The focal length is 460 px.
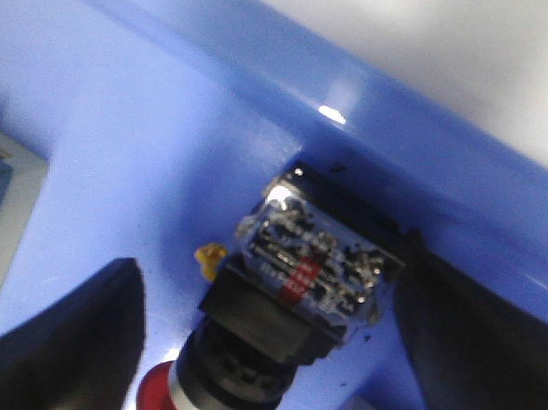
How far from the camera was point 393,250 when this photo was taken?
4.02 inches

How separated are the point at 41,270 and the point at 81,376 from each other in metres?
0.086

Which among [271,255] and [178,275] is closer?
[271,255]

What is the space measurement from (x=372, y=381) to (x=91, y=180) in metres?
0.106

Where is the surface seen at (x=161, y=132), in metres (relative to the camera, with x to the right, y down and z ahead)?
(-0.034, -0.022, 0.136)

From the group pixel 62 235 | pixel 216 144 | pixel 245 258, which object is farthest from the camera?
pixel 62 235

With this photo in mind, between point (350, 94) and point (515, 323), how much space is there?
0.051 m

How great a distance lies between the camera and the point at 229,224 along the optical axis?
13.9 centimetres

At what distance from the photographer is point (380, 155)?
96 millimetres

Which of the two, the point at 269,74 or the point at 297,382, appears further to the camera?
the point at 297,382

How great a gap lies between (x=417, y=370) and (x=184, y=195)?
79 millimetres

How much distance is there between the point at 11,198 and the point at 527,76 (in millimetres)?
146

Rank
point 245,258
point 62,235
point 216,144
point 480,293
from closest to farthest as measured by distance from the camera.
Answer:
point 480,293 < point 245,258 < point 216,144 < point 62,235

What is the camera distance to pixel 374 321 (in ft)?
0.349

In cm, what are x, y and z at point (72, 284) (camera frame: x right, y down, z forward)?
(-6.9, 2.7, 15.8)

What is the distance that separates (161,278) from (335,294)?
0.220 feet

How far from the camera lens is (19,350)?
7.2 centimetres

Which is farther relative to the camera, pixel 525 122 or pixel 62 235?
pixel 62 235

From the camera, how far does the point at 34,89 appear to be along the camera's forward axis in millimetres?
141

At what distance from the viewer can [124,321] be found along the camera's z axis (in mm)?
106

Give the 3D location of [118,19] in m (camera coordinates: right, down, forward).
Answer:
(-0.044, -0.053, 0.128)

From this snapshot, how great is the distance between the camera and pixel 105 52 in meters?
0.133

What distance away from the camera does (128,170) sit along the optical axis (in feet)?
0.465
